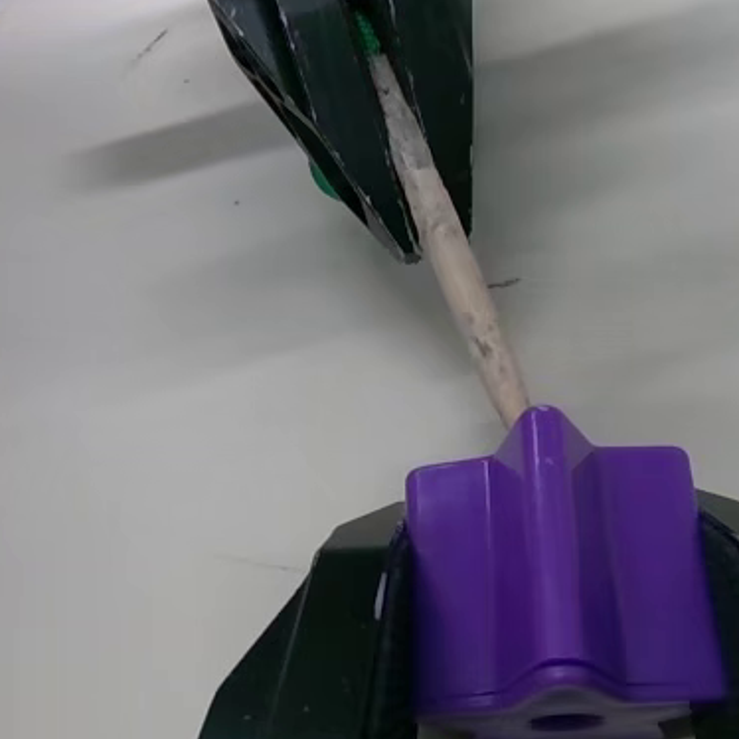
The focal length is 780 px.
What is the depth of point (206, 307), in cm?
13.2
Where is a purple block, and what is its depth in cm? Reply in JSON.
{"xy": [562, 599], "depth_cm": 6.9}
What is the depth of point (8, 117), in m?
0.167
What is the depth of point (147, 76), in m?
0.168
